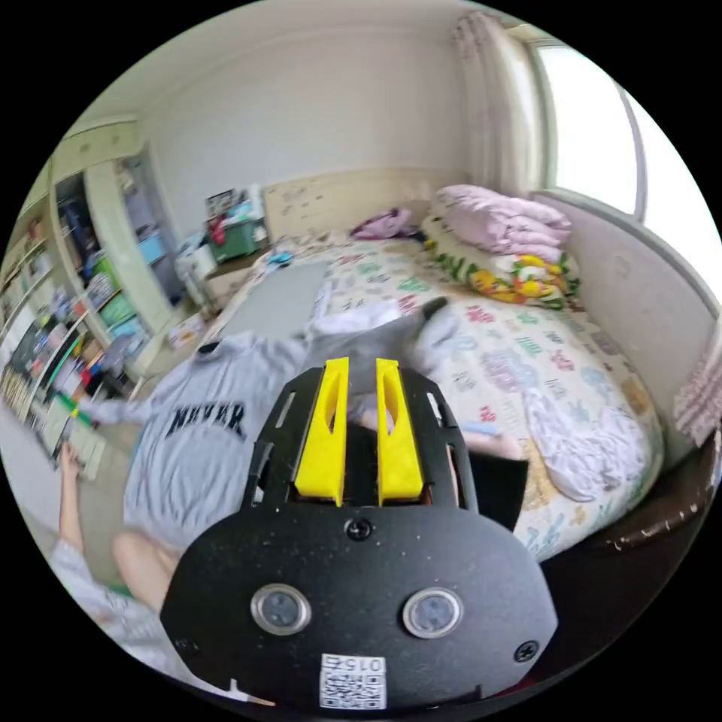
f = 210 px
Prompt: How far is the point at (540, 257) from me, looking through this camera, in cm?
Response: 74.8

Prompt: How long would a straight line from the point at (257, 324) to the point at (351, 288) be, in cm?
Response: 52.6

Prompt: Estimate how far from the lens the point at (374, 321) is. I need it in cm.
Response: 68.0

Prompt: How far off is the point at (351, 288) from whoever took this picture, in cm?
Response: 110.6

